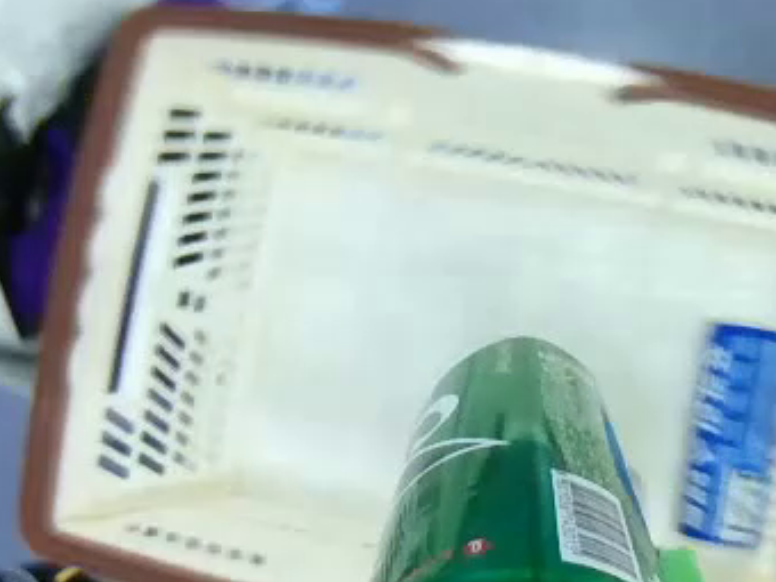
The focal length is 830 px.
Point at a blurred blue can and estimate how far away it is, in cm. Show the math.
Pixel: (733, 437)
Edge pixels: (717, 546), (751, 328)
Size in pixels = √((751 - 717)² + (546 - 328)²) = 221 px
True size ≈ 12.9 cm
Depth = focal length × true size / size in pixels = 830 × 12.9 / 221 = 48.4 cm
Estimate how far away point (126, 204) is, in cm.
35.4
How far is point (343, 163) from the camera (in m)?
0.531
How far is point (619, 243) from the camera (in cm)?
52.3
